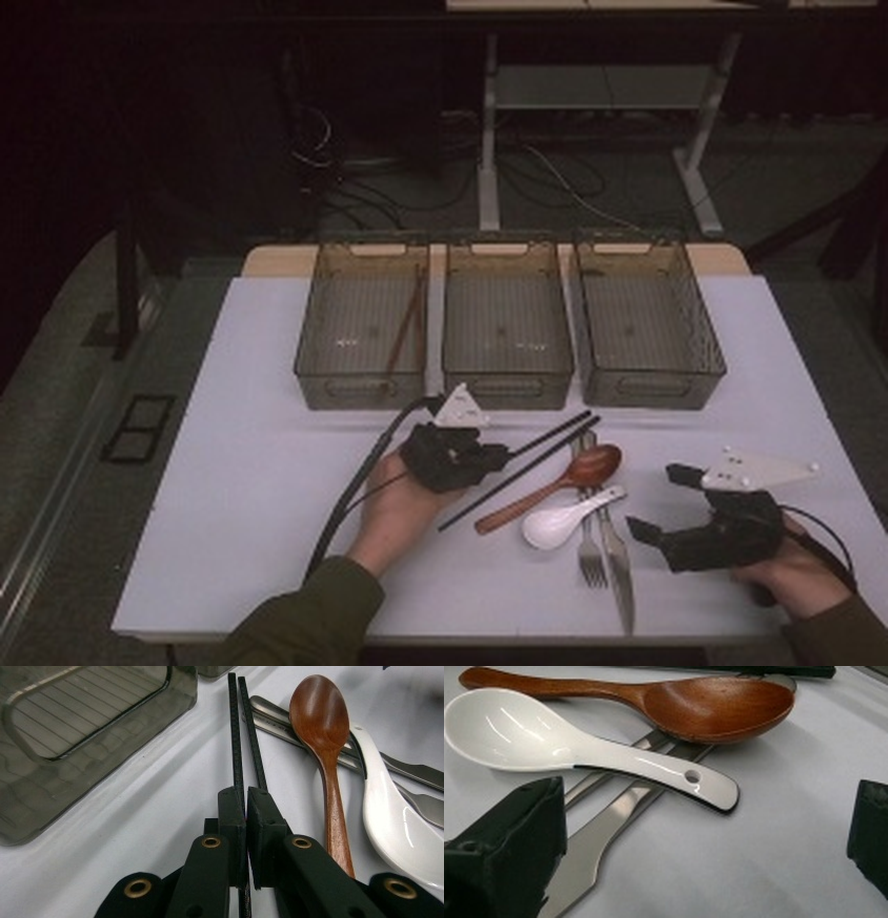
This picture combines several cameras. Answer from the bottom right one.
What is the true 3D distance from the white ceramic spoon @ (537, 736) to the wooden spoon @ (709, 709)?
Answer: It comes to 7.9 cm.
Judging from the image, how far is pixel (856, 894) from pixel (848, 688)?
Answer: Around 11.1 cm.
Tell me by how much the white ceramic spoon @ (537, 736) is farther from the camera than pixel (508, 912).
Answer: The gap is 9.6 cm.
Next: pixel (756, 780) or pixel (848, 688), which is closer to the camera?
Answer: Pixel (756, 780).
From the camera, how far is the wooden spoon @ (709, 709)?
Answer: 14.9 cm.
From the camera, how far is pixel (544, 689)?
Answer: Close to 18.2 cm.
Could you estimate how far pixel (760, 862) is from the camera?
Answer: It's about 13.2 cm away.
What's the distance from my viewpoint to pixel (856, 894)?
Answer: I'd estimate 12.2 cm.
